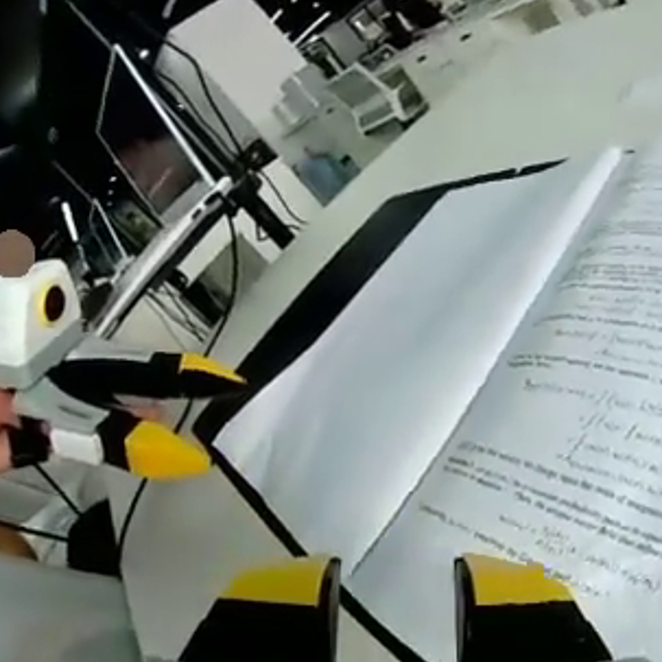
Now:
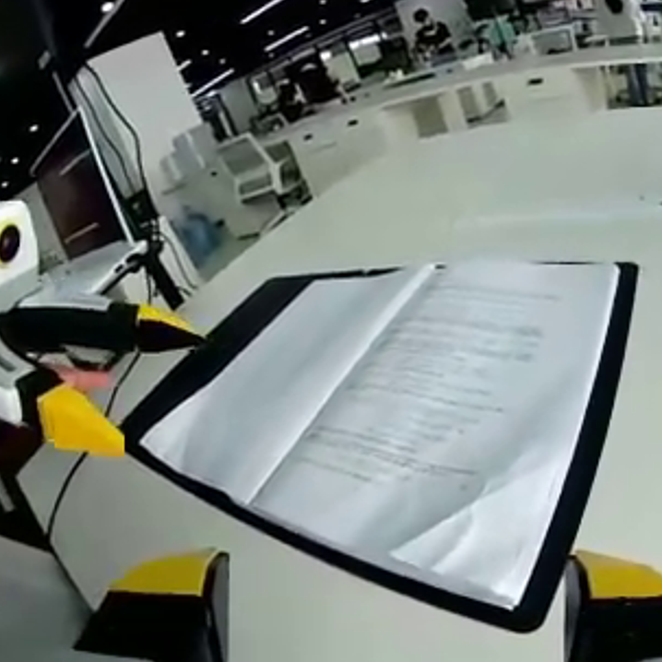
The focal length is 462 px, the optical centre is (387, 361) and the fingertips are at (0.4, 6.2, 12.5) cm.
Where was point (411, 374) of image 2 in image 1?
[639, 334]
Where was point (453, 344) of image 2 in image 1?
out of view
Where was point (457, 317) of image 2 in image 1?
out of view
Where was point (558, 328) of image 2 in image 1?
out of view
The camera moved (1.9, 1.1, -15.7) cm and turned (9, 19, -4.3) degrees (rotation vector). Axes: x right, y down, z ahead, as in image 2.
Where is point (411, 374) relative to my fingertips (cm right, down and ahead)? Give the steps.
Match in image 1: (639, 334)
Lens distortion: too large to triangulate
Depth ≈ 33.4 cm
Right of the camera = (x − centre x) × depth / focal length = (411 − 387) × 33.4 / 462 = 1.7 cm
Down from the camera = (y − centre y) × depth / focal length = (374 − 361) × 33.4 / 462 = 0.9 cm
Offset = (right, down, depth) − fingertips = (1.7, 0.9, 33.4) − (0.4, 6.2, 12.5) = (1.3, -5.3, 20.9) cm
Would closing now pinch that exact spot? no
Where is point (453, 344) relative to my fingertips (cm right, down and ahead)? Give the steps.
Match in image 1: out of view, so can't triangulate
Depth ≈ 34.7 cm
Right of the camera = (x − centre x) × depth / focal length = (453 − 387) × 34.7 / 462 = 5.0 cm
Down from the camera = (y − centre y) × depth / focal length = (344 − 361) × 34.7 / 462 = -1.3 cm
Offset = (right, down, depth) − fingertips = (5.0, -1.3, 34.7) − (0.4, 6.2, 12.5) = (4.6, -7.5, 22.2) cm
Would closing now pinch that exact spot? no
